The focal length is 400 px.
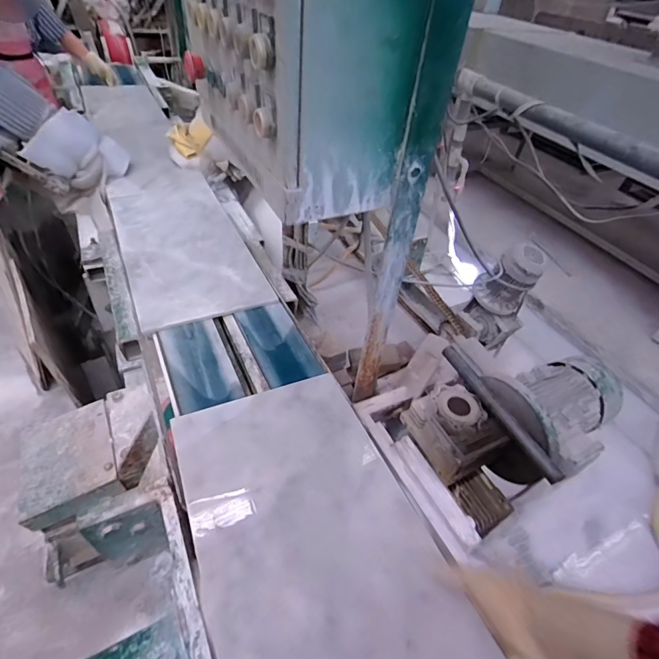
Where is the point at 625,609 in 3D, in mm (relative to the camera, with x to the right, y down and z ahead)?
(900, 850, 1200)

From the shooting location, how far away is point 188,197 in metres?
1.254

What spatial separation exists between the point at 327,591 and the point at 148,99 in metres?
2.166

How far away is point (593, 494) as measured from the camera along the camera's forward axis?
63.45 inches

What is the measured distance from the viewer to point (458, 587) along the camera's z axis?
1.660 feet

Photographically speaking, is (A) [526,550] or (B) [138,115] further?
(B) [138,115]

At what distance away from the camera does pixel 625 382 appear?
7.029 feet

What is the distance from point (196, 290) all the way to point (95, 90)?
1598mm

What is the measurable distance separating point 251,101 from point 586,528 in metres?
1.885

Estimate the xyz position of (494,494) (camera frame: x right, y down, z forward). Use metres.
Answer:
(0.300, 0.300, 0.720)

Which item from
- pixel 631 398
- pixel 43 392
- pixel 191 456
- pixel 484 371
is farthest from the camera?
pixel 631 398

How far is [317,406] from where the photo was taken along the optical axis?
71.7cm

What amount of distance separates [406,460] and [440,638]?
27.9cm

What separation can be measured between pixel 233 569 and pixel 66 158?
1.244m

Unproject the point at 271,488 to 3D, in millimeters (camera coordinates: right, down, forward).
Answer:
(-87, 238, 590)

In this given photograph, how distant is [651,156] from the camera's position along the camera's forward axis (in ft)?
4.498

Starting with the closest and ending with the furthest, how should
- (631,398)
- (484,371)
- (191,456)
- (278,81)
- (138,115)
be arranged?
(278,81)
(191,456)
(484,371)
(138,115)
(631,398)

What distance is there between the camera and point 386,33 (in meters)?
0.385

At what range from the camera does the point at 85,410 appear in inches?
43.72

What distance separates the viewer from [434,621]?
481mm

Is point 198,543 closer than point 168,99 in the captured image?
Yes

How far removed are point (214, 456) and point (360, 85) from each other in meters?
0.551

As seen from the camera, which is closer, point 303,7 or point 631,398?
point 303,7
